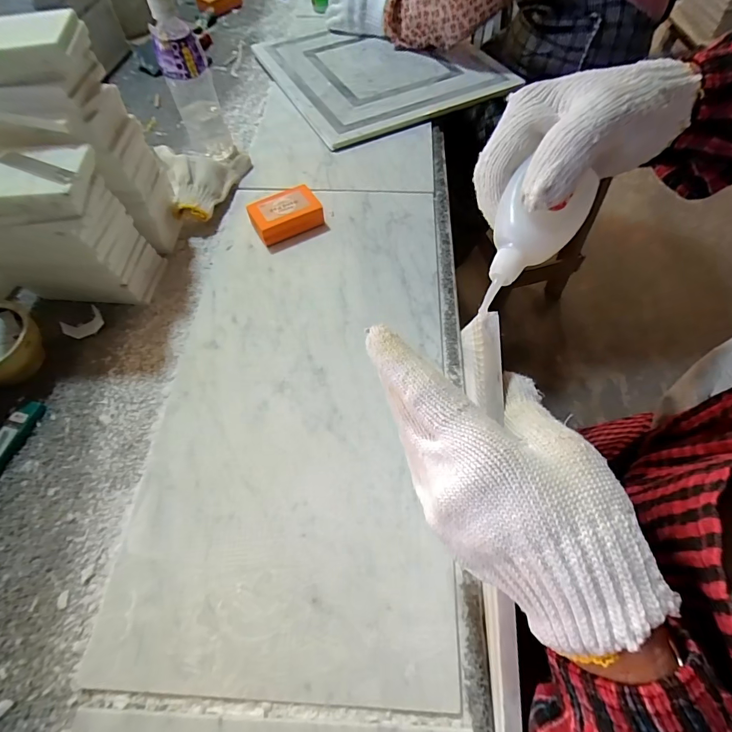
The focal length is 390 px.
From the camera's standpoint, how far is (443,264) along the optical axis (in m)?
0.54

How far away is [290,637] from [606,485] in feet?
0.94

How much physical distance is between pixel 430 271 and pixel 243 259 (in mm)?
256

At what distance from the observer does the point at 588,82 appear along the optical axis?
0.681 feet

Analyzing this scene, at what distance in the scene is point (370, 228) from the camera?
22.23 inches

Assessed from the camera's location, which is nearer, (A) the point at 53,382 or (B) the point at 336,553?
(B) the point at 336,553

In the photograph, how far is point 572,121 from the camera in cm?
19.4

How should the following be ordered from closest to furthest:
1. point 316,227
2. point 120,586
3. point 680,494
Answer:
1. point 680,494
2. point 120,586
3. point 316,227

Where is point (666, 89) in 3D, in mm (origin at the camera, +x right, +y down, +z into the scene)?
(159, -146, 207)

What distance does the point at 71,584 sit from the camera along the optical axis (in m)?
0.35

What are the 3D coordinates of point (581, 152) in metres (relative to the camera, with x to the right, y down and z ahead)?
(0.105, -0.103, 0.190)

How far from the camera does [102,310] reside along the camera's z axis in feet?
1.65

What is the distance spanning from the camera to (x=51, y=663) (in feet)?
1.06

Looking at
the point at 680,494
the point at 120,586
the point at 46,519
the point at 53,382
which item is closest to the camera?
the point at 680,494

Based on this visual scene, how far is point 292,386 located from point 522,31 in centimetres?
90.0

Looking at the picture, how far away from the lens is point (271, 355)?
460 millimetres

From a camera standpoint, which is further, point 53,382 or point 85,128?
point 53,382

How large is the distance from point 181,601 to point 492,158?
1.341ft

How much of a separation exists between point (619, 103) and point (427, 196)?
1.397 ft

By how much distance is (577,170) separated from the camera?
0.639ft

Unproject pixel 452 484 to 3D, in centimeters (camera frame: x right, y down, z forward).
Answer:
(3.8, 5.2, 17.2)

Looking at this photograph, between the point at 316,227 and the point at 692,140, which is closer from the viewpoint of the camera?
the point at 692,140

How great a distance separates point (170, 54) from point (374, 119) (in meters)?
0.31
